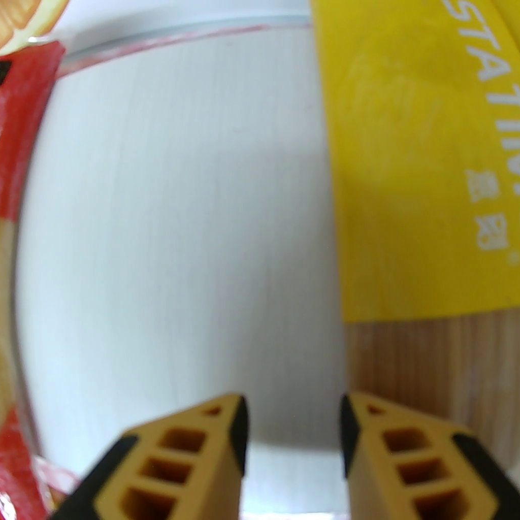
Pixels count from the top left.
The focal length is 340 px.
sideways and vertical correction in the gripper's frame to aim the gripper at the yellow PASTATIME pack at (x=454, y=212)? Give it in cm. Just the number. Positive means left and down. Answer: [-4.1, -5.4]
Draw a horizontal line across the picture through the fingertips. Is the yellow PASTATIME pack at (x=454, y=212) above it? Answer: yes
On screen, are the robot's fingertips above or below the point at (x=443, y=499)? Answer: above
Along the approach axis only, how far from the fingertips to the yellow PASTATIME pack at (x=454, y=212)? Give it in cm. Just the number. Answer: 2.2
